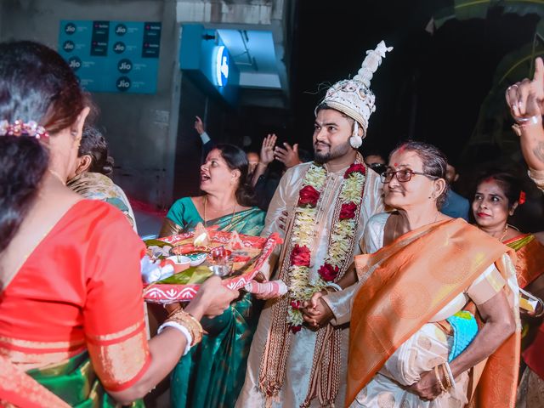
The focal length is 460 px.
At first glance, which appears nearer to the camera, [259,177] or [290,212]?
[290,212]

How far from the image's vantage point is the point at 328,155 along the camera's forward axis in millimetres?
3160

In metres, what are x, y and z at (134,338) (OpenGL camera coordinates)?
(-0.36, -0.35, -1.20)

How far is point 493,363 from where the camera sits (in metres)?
2.25

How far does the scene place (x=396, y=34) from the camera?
8.95 m

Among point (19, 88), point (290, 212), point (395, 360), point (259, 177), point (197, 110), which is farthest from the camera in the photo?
point (197, 110)

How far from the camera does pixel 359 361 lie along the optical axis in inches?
88.6

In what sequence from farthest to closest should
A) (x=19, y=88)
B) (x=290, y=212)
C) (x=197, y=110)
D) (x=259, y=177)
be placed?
(x=197, y=110), (x=259, y=177), (x=290, y=212), (x=19, y=88)

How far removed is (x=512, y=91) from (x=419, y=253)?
0.93m

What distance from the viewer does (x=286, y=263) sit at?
9.98 ft

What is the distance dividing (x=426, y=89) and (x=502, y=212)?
20.1ft

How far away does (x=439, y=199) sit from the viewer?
8.30 feet

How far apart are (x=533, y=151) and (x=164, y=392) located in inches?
132

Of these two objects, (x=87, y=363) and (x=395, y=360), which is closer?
(x=87, y=363)

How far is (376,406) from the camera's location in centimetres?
224

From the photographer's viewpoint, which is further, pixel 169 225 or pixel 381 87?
pixel 381 87

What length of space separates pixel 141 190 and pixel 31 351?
7.51 metres

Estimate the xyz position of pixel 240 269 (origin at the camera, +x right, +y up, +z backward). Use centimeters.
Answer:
(-13, -27, -193)

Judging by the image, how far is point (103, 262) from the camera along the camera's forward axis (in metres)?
1.14

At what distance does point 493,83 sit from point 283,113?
750 cm

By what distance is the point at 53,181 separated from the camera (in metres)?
1.22

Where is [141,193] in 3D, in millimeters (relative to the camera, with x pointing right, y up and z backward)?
(-2412, 196, -8445)

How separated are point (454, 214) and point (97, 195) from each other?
10.3 ft
